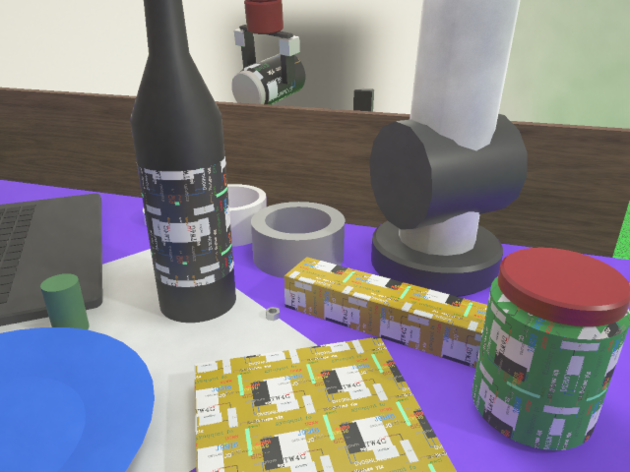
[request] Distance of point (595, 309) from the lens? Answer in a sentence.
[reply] From where the picture was taken, point (595, 309) is about 28.8 cm away.
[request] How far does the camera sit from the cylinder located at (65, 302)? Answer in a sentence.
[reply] The scene depth at the cylinder located at (65, 302) is 43.3 cm.
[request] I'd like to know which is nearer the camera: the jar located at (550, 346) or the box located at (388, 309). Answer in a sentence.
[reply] Comparing the jar located at (550, 346) with the box located at (388, 309), the nearer to the camera is the jar.
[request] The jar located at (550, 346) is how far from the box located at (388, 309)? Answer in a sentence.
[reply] The box located at (388, 309) and the jar located at (550, 346) are 15.5 cm apart.
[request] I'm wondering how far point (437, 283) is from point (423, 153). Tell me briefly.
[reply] The 3D distance between point (423, 153) and point (437, 283) comes to 13.4 cm.
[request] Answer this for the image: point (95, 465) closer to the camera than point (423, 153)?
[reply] Yes.
